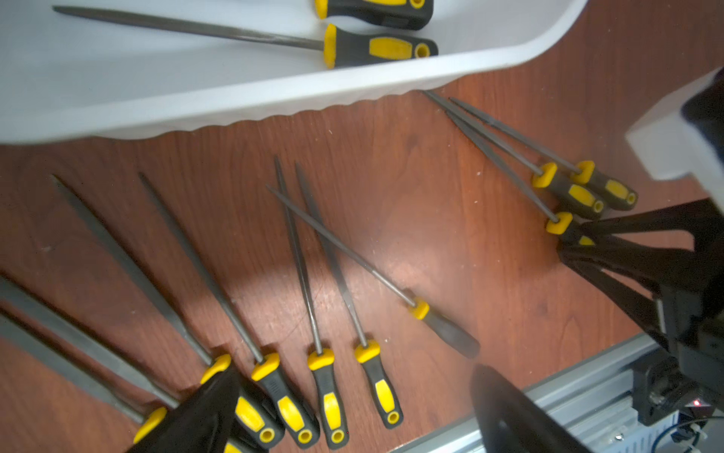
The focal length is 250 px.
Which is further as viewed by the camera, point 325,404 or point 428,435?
point 428,435

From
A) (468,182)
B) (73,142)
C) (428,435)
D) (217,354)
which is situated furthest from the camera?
(428,435)

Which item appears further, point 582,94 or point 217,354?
point 582,94

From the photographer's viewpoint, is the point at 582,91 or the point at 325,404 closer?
the point at 325,404

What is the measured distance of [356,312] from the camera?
0.172 metres

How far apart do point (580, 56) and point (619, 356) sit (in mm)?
256

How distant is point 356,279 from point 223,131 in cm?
11.1

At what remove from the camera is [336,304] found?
6.58 inches

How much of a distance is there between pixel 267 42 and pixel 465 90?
0.122m

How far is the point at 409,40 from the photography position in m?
0.133

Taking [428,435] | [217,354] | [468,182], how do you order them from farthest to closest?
[428,435]
[468,182]
[217,354]

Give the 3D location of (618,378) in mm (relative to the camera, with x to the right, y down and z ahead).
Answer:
(258, 133, 248)

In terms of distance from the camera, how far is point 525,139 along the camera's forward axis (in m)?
0.180

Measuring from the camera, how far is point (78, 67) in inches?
4.52

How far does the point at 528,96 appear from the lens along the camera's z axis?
176 mm

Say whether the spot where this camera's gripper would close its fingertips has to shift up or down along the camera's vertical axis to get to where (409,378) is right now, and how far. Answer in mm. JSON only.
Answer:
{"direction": "down", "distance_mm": 52}

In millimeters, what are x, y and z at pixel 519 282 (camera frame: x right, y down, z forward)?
(129, 37, 201)

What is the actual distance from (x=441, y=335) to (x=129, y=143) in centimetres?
21.0

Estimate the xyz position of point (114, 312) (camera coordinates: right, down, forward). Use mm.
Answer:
(-131, 40, 137)

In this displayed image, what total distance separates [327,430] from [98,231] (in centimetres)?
16.8

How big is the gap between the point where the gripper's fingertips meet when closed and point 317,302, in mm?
74

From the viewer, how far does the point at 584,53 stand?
182 mm

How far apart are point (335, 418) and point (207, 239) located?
131mm

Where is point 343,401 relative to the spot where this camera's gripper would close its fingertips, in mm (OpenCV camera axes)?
(-9, 62, 86)

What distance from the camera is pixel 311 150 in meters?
0.148

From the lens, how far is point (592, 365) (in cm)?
23.8

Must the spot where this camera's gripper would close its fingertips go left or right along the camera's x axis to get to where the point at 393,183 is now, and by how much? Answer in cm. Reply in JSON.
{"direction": "right", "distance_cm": 2.4}
